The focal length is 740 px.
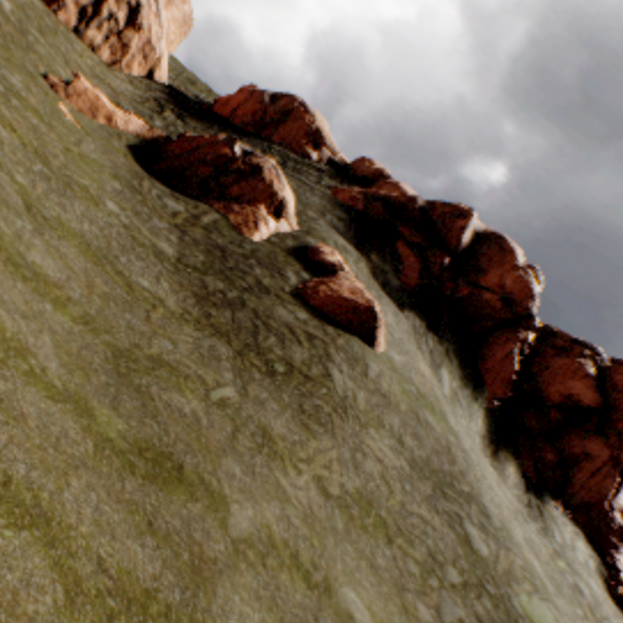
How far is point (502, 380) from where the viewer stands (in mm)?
33130

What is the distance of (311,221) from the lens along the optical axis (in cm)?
2931

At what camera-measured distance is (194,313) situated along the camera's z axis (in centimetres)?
1849

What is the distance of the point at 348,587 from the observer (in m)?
14.7

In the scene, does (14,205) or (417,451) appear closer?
(14,205)

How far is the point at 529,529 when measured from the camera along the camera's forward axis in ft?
100

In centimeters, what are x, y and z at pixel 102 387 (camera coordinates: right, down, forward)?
(-378, 138, 1280)

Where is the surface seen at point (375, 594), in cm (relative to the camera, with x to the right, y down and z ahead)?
(130, 598, 1551)

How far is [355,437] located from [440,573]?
384 centimetres

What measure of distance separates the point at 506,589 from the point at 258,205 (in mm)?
14808

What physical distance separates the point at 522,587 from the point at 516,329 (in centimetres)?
1432

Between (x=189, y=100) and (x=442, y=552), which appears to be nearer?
(x=442, y=552)

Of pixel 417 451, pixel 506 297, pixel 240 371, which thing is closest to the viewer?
pixel 240 371

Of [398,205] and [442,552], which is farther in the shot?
[398,205]

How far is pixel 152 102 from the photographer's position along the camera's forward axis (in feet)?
117

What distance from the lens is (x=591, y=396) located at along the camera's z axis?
3880 centimetres

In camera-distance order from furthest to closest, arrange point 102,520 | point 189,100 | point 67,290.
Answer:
point 189,100 > point 67,290 > point 102,520

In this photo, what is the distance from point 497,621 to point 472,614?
0.87m

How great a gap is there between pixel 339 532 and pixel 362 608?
1.79 metres

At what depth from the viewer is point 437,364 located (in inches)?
1188

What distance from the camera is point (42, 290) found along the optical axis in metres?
13.5

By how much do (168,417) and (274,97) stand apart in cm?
3106

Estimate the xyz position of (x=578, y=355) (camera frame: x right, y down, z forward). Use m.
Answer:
(13.07, 2.49, 40.85)
